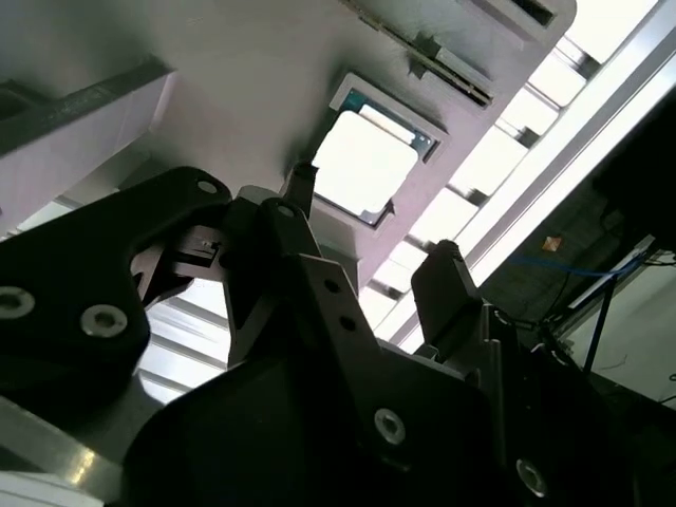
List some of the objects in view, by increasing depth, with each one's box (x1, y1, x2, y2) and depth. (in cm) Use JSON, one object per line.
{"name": "gray metal block", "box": [0, 61, 171, 234], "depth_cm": 11.5}
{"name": "metal strip", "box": [339, 0, 493, 108], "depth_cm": 16.9}
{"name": "metal strip", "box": [368, 279, 403, 301], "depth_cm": 26.9}
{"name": "metal strip", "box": [163, 297, 229, 331], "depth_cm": 27.5}
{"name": "metal strip", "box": [389, 313, 419, 346], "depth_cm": 28.3}
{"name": "metal strip", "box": [151, 334, 227, 371], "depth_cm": 29.6}
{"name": "metal strip", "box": [139, 368, 192, 394], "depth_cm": 31.5}
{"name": "metal strip", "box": [568, 236, 655, 309], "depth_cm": 90.7}

